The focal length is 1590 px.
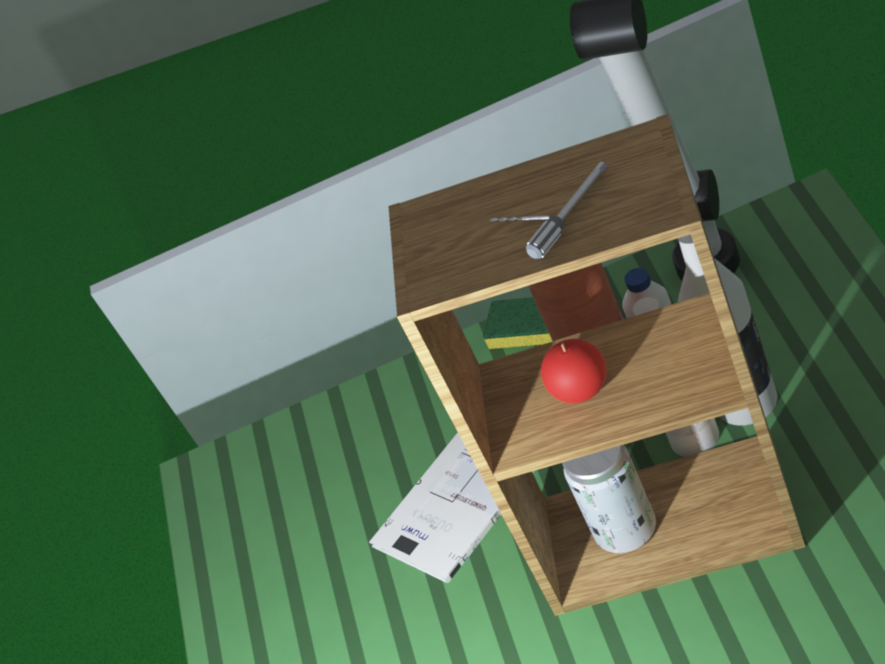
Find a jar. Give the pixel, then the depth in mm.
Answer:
(611, 499), 1745 mm

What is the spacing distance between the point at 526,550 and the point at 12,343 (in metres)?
2.335

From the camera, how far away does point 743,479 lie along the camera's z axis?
1.831 metres

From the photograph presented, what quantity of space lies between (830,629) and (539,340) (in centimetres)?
59.4

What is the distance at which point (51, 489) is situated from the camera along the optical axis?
336.1 cm

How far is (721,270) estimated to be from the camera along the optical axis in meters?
1.766

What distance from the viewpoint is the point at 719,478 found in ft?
6.048

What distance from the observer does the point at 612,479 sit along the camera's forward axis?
1.731m

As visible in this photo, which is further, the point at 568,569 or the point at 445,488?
the point at 445,488

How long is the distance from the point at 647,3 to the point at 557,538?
2236 mm

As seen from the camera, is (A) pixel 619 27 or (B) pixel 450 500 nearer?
(A) pixel 619 27

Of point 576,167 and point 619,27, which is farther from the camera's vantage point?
point 619,27

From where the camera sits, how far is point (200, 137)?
4.095m

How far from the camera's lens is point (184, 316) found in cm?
235.5

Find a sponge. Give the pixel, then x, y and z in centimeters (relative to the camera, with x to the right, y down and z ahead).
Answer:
(515,324), at (9.6, -1.0, 211.6)

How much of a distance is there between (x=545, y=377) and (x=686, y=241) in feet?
0.761

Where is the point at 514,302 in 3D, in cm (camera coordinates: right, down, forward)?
(9.7, -4.0, 214.6)

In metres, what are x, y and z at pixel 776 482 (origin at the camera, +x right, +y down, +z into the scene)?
(0.351, 0.158, 1.674)

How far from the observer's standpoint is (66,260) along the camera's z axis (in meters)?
3.924
